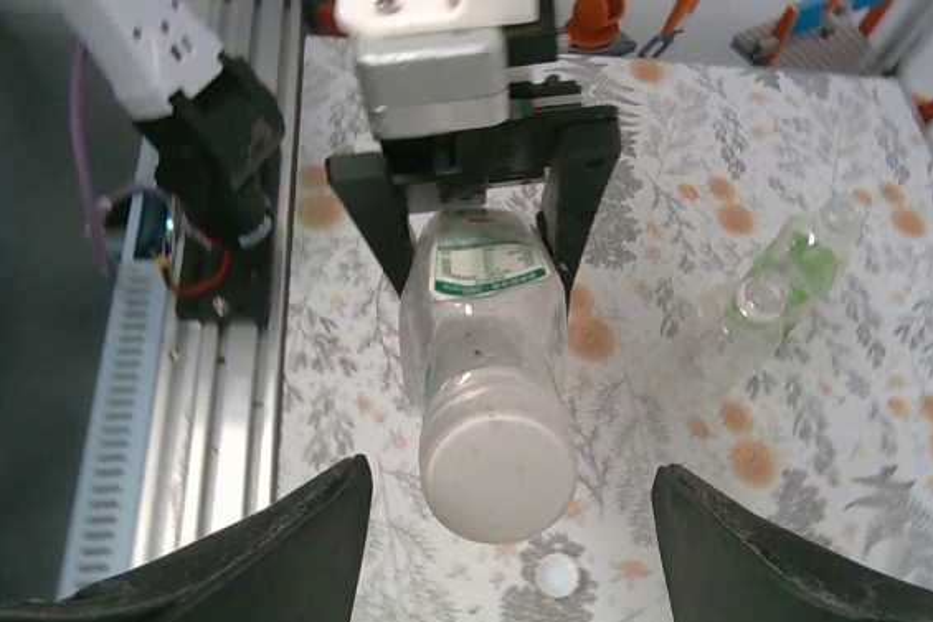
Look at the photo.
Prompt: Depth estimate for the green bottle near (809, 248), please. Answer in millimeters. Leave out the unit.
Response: 488

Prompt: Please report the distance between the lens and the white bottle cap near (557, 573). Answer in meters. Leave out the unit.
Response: 0.463

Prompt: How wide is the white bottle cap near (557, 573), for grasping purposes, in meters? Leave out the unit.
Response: 0.031

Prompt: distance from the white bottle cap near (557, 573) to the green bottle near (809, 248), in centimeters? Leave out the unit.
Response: 30.7

